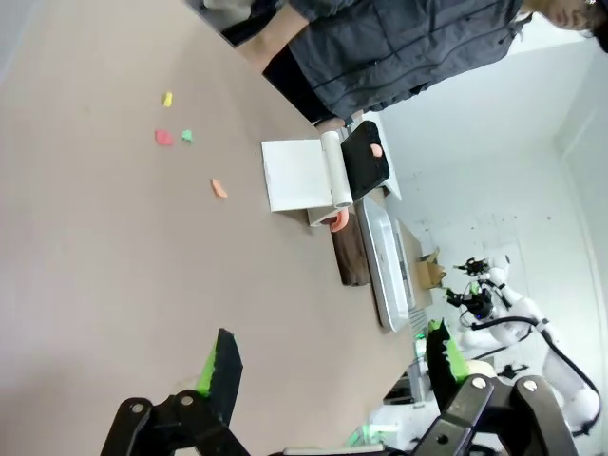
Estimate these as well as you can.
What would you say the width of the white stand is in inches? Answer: about 4.3 inches
